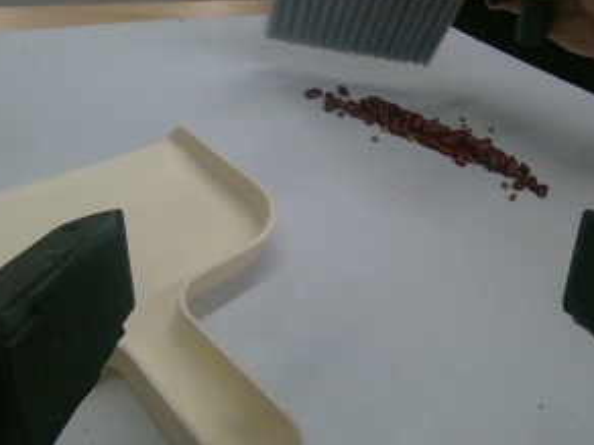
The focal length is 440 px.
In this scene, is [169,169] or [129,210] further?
[169,169]

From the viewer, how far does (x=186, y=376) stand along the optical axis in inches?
6.19

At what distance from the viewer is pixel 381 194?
275 millimetres

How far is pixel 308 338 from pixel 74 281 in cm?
12.7

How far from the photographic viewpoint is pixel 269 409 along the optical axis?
143 millimetres

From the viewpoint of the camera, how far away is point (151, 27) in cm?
39.4

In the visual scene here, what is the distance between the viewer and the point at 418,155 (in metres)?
0.323

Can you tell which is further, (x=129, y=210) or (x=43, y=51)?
(x=43, y=51)

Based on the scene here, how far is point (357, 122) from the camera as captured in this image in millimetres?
342

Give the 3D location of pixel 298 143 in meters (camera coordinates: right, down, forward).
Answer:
(0.001, -0.054, 0.299)

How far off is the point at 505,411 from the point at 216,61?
12.69 inches

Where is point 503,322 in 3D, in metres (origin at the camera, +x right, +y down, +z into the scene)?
(0.101, 0.049, 0.215)

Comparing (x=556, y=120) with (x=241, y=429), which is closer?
(x=241, y=429)

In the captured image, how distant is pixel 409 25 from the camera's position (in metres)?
0.353

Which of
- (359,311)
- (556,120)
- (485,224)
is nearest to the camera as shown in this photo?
(359,311)

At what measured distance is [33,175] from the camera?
0.719 ft

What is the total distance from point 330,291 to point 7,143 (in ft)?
0.611

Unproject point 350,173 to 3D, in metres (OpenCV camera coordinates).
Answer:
(0.035, -0.032, 0.285)

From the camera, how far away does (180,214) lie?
218 millimetres

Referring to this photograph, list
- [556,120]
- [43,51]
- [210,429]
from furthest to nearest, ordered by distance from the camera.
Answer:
[556,120] > [43,51] > [210,429]

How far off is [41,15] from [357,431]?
0.440m

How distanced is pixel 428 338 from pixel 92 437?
13.7 centimetres

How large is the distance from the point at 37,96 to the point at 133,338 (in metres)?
0.190
